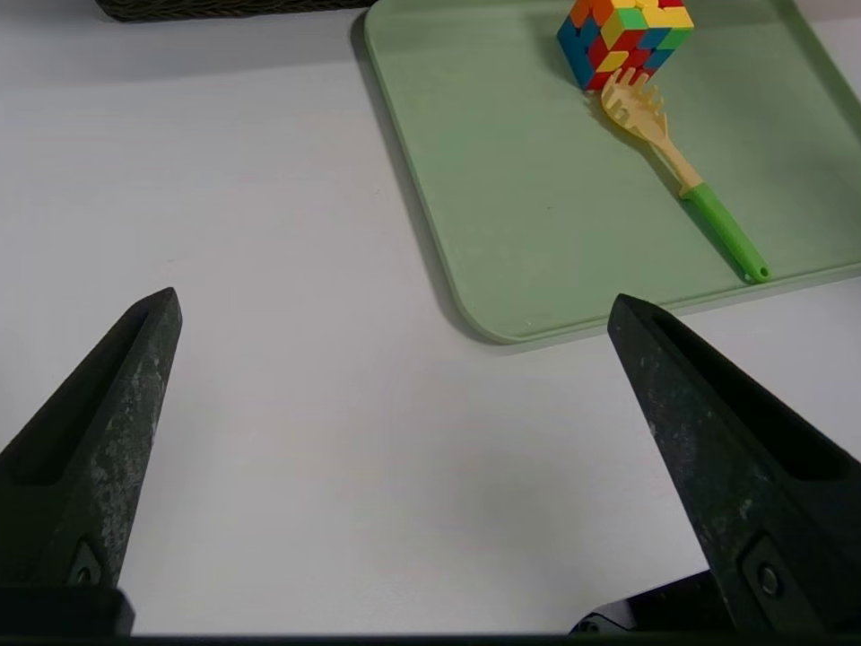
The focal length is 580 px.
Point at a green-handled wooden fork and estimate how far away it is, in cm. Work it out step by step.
Location: (630, 100)
Endpoints: (613, 73), (751, 281)
Size in pixels = √((751 - 613)² + (281 - 73)²) = 250 px
Actual size ≈ 17.3 cm
Depth = focal length × actual size / size in pixels = 580 × 17.3 / 250 = 40.1 cm
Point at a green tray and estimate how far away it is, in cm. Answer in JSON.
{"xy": [566, 230], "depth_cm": 37.1}
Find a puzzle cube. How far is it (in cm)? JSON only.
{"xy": [621, 34], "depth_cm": 37.2}
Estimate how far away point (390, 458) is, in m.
0.303
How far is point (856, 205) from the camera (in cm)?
42.0
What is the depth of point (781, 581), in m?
0.072
